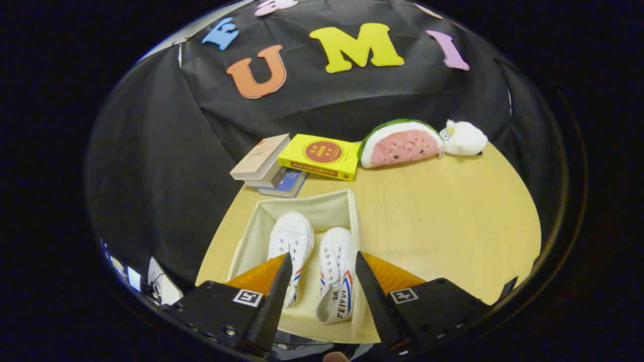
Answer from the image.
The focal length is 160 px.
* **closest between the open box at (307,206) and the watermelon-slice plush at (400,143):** the open box
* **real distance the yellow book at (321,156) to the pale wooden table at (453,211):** 452 mm
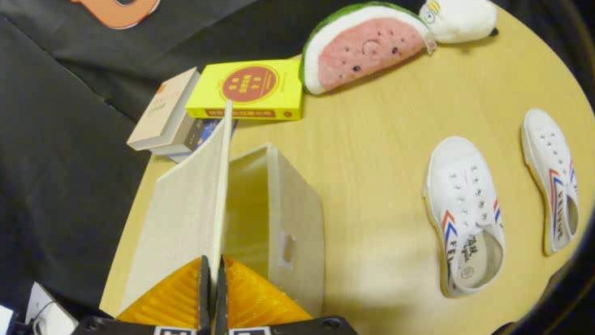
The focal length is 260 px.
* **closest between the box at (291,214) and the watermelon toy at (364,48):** the box
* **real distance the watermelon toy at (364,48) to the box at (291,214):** 388 mm
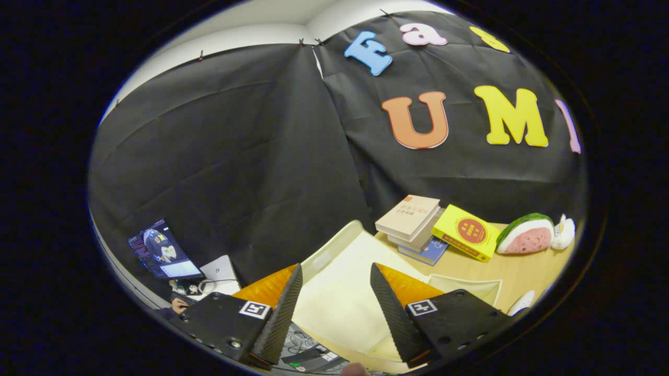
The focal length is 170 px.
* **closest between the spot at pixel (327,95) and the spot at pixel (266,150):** the spot at pixel (266,150)
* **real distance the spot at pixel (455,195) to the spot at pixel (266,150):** 965 mm
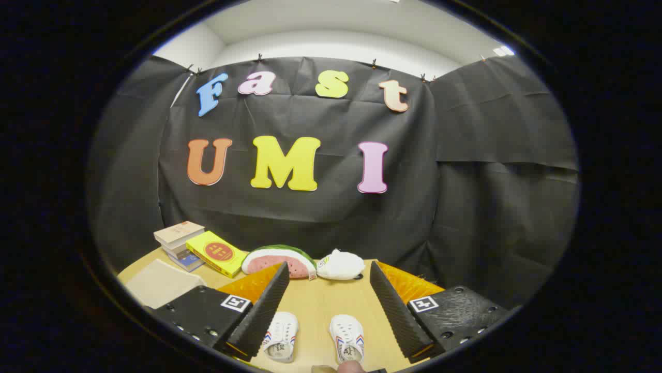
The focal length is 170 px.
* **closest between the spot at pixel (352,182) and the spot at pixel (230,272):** the spot at pixel (230,272)
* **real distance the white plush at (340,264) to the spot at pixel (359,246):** 358 mm
